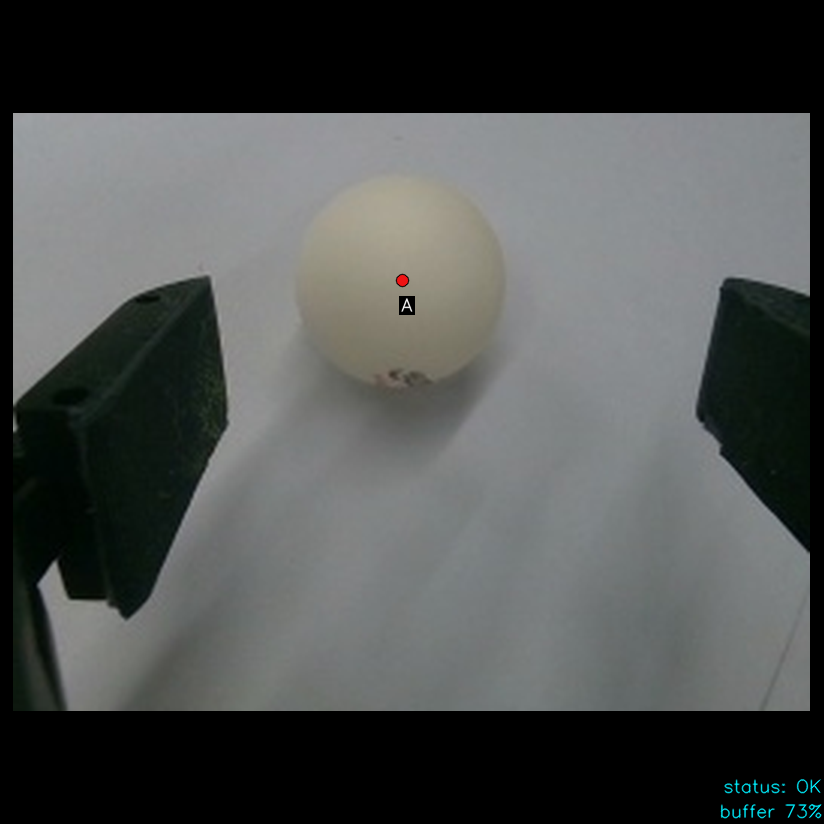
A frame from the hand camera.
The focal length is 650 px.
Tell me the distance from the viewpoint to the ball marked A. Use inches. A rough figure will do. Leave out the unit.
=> 4
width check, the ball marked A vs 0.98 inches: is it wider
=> yes
